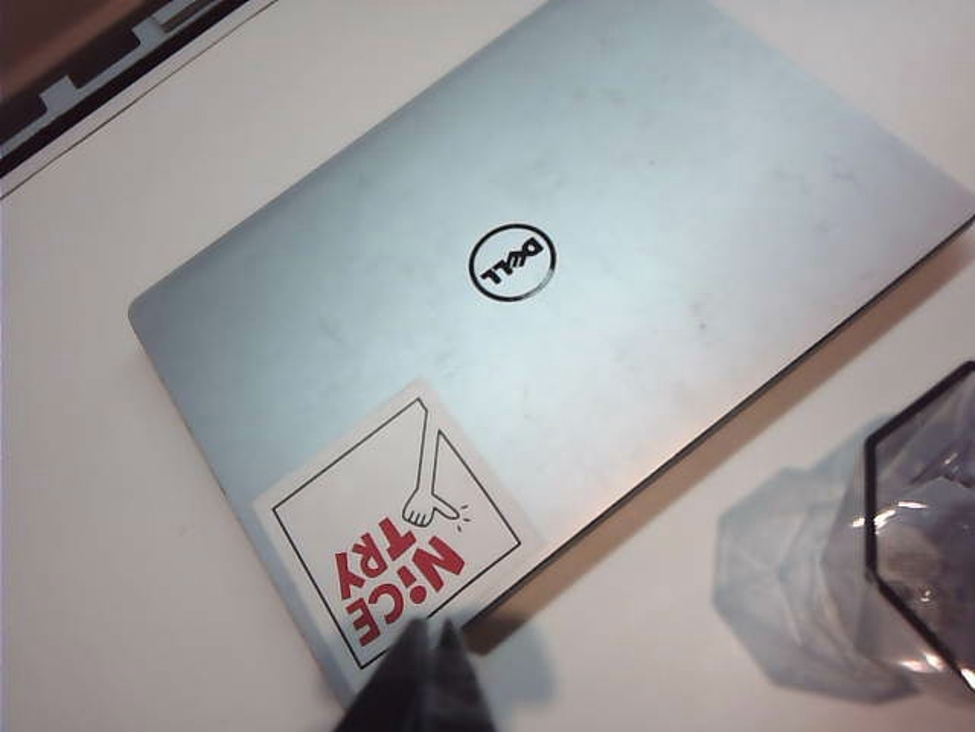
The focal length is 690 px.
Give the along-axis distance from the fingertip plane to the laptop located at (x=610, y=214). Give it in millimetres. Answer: Roughly 244 millimetres.
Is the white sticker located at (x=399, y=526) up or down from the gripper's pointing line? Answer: Down.
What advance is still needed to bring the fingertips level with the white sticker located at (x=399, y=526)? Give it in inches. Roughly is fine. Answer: Roughly 6 inches.
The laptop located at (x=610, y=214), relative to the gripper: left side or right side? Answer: Right.
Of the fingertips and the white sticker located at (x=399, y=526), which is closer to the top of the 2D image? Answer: The white sticker located at (x=399, y=526).
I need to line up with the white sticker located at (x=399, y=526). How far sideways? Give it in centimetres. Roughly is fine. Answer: Left 3 centimetres.
